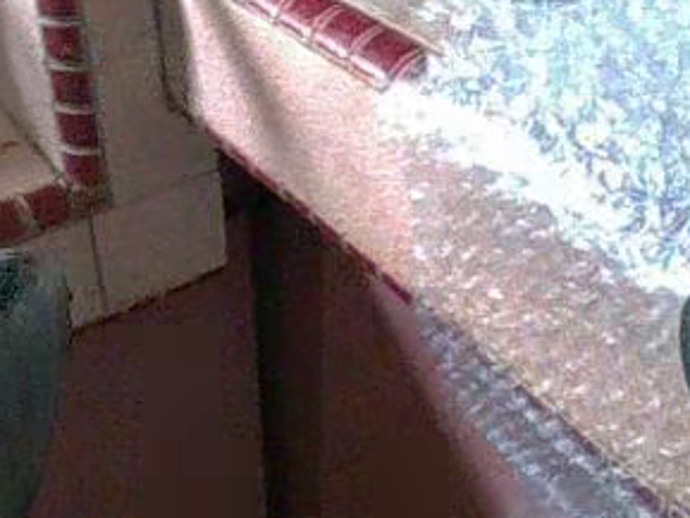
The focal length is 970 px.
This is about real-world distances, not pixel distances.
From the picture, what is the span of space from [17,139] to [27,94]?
0.098 feet

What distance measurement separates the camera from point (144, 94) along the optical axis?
39.0 cm

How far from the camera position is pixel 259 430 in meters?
0.635

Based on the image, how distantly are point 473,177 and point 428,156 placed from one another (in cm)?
1.7

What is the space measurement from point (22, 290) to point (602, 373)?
0.522ft

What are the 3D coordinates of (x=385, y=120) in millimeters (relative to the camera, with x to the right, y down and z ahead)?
(10, -37, 256)

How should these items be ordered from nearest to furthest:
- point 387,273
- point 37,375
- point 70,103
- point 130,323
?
1. point 37,375
2. point 387,273
3. point 70,103
4. point 130,323

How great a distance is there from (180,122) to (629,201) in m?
0.252

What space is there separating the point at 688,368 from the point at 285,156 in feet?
0.764

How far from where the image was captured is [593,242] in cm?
20.2

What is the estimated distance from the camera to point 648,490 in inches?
9.04

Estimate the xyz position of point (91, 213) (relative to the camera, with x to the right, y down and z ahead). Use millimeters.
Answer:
(-110, -20, 408)

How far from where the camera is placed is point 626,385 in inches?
8.34

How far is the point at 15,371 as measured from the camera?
0.275ft

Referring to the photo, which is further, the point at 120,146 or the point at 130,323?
the point at 130,323

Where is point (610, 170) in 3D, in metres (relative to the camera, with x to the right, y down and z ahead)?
(0.055, -0.019, 0.203)

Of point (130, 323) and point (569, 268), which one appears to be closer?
point (569, 268)

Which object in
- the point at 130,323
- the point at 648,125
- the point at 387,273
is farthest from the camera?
the point at 130,323

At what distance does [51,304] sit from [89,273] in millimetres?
339

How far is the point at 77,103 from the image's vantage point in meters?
0.378

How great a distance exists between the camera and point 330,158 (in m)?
0.299

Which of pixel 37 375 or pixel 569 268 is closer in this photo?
pixel 37 375

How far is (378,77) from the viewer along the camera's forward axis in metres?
0.264
